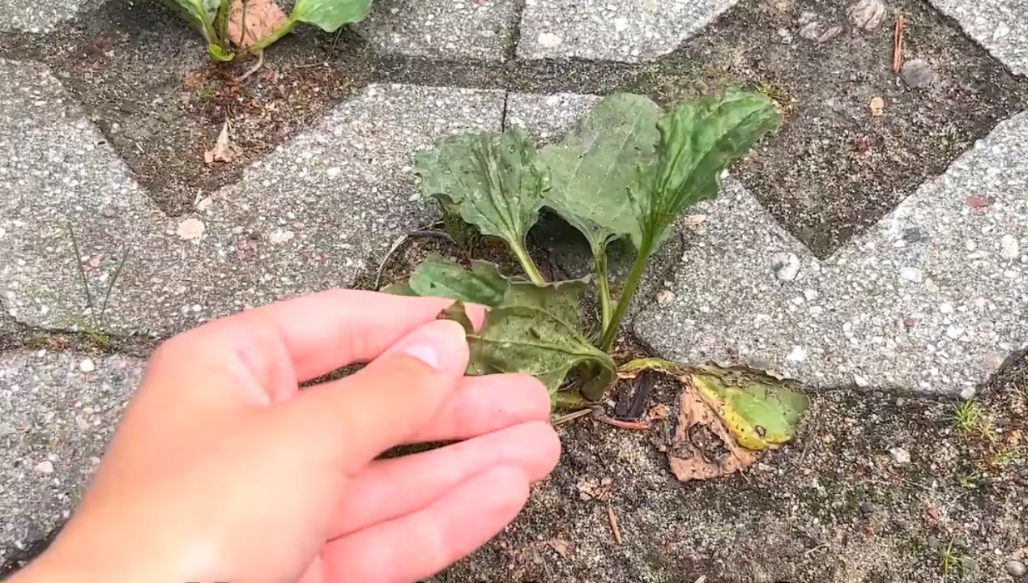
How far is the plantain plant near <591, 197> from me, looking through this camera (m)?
About 0.534 m.
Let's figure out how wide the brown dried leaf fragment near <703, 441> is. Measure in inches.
About 0.8 in.
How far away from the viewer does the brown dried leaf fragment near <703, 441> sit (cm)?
About 52.0 cm.
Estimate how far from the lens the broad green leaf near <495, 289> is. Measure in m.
About 0.502 m.
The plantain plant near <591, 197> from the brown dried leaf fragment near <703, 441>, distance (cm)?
About 8.6 cm.
